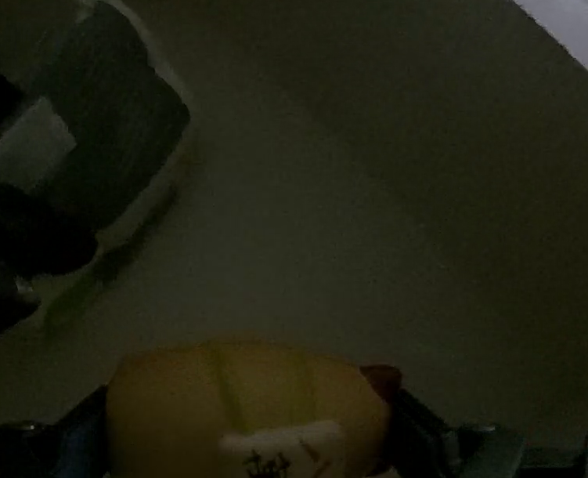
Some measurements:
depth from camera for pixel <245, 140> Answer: 23.7 centimeters
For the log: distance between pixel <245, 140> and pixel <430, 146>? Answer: 7.5 centimeters
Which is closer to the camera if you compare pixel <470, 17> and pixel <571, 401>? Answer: pixel <470, 17>
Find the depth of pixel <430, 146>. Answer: 21.1 centimeters
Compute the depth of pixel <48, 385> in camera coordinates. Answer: 18.3 centimeters
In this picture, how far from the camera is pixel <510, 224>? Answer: 20.0 centimeters
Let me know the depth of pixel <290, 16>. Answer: 22.6 centimeters
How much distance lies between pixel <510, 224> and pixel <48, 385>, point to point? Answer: 17.1 centimeters
